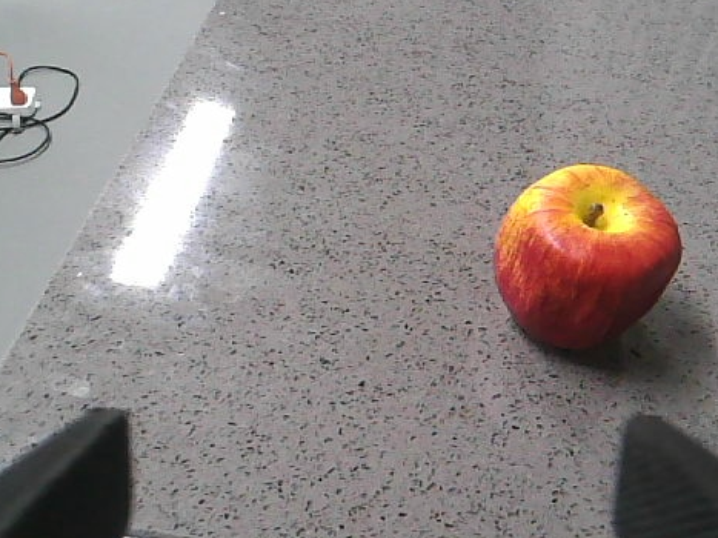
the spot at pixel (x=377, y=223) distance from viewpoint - 37.5cm
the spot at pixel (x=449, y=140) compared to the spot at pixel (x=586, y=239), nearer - the spot at pixel (x=586, y=239)
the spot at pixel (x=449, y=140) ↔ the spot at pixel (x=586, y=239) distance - 16.1cm
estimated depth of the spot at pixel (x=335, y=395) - 30.2cm
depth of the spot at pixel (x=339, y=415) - 29.6cm
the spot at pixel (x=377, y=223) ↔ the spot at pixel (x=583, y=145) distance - 14.0cm
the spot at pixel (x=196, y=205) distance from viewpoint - 37.7cm
